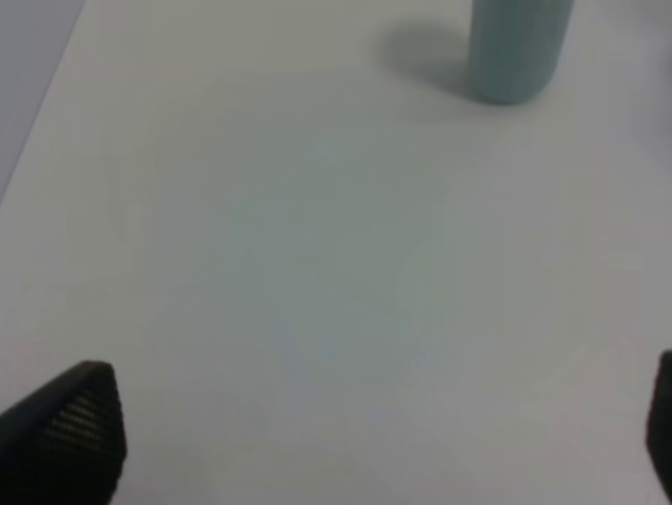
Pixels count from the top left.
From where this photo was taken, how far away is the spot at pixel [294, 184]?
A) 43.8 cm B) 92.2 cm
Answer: A
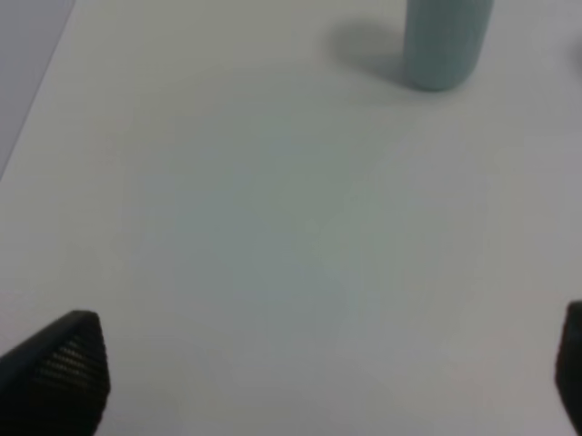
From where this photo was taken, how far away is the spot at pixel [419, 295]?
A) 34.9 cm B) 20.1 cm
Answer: A
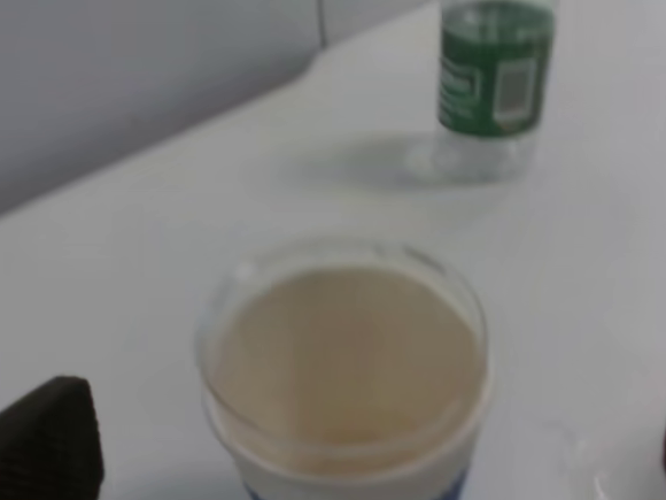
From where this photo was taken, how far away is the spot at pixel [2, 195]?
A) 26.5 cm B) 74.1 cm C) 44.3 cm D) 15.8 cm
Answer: C
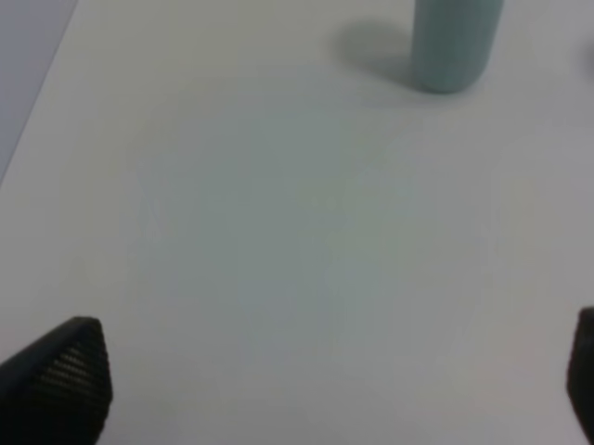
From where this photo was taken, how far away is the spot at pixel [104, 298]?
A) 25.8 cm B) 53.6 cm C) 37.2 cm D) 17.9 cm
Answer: C
